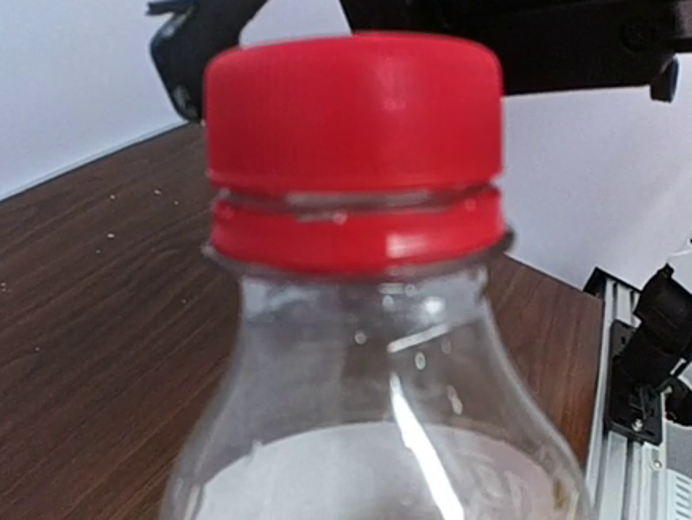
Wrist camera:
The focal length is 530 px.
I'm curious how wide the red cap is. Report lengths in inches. 0.9
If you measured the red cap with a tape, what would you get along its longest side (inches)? 1.3
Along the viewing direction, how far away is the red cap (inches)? 2.0
